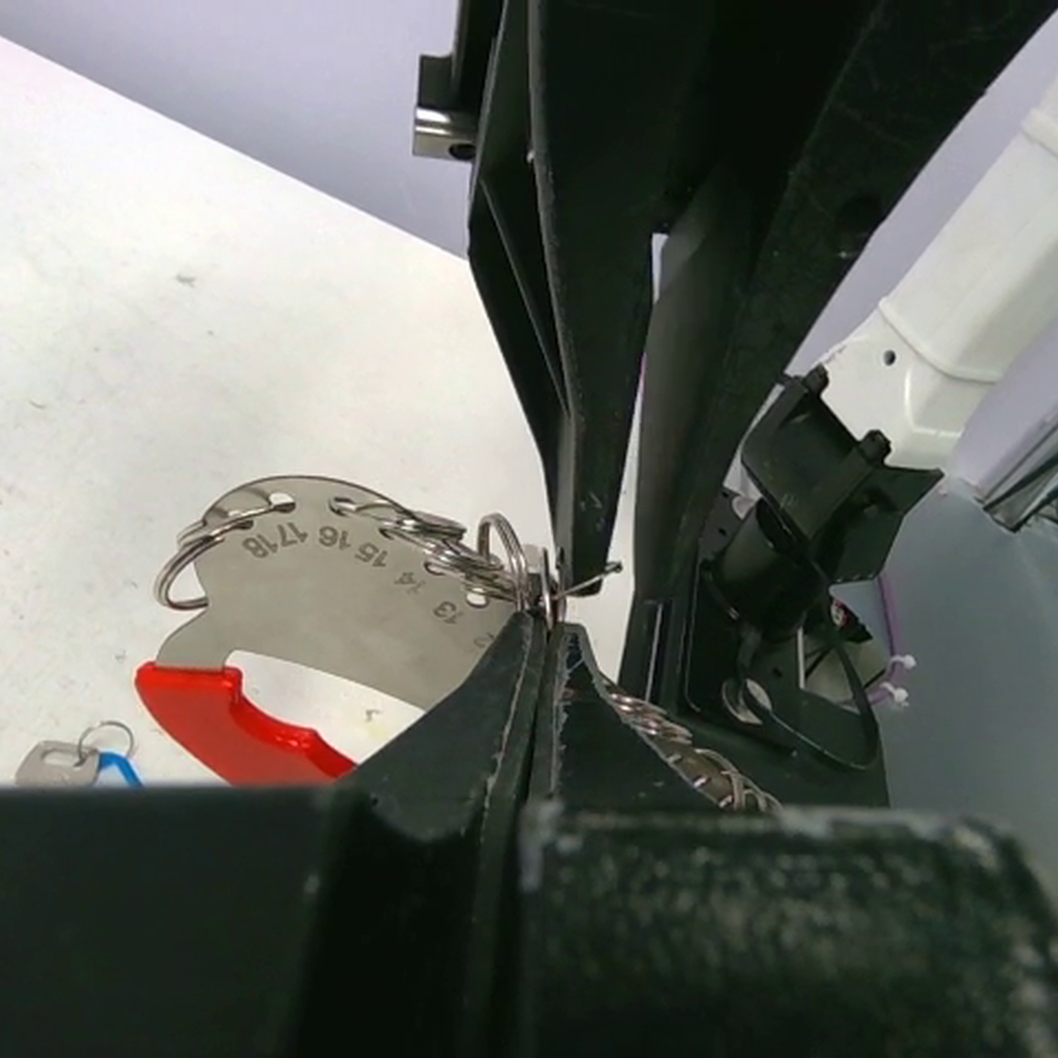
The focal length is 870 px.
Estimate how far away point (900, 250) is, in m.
0.66
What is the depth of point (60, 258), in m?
0.49
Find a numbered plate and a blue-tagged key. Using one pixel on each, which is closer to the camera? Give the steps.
Numbered plate: at (309, 585), depth ≈ 14.6 cm
Blue-tagged key: at (120, 761), depth ≈ 31.3 cm
Compare the depths: 14.6 < 31.3
Answer: numbered plate
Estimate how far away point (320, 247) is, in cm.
60.5
